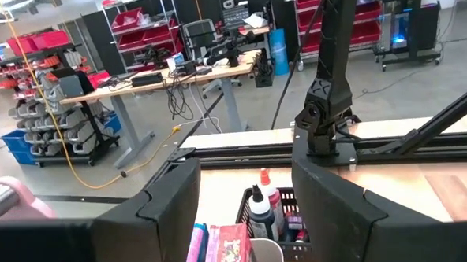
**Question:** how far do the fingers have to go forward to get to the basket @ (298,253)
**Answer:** 16.5 cm

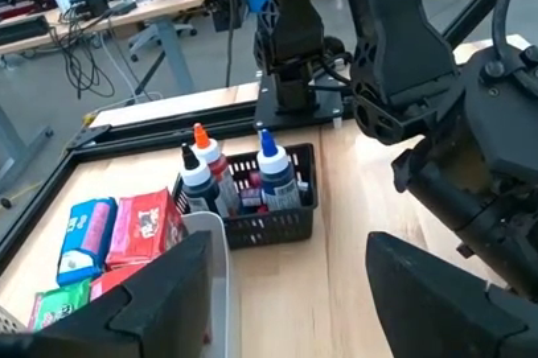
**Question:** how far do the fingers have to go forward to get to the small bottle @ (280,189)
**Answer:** 28.1 cm

